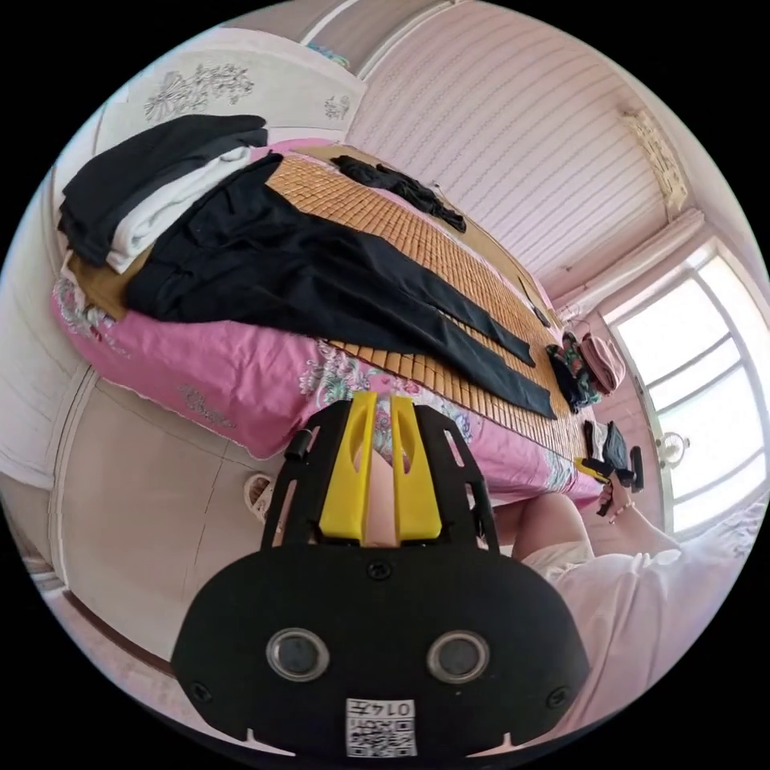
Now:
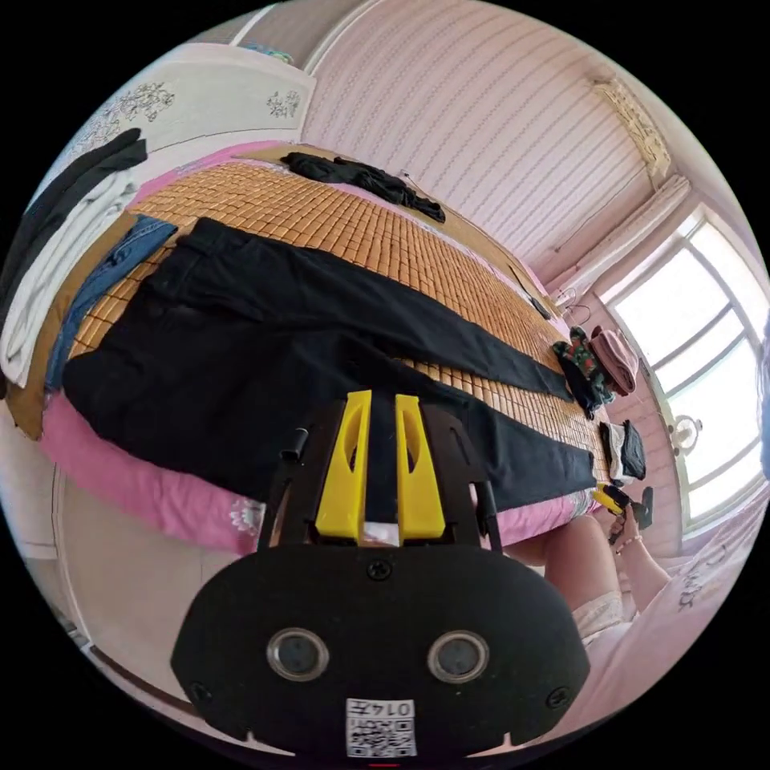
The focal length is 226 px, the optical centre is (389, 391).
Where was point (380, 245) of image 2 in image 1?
[410, 244]
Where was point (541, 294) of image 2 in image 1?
[545, 306]
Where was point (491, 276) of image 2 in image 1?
[498, 281]
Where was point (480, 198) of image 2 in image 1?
[500, 213]
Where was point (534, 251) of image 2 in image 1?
[546, 268]
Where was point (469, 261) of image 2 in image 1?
[480, 267]
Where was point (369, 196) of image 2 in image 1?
[404, 204]
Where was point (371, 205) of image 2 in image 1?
[405, 212]
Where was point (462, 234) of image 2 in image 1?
[479, 244]
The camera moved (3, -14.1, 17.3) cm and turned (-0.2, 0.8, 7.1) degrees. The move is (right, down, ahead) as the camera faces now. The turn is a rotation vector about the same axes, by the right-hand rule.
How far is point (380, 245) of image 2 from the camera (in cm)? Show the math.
Same point in image 1: (410, 244)
Lens distortion: too large to triangulate
Depth by eye: about 61.5 cm
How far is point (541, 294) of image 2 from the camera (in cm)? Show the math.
Same point in image 1: (545, 306)
Lens distortion: too large to triangulate
Depth by eye: about 166.9 cm
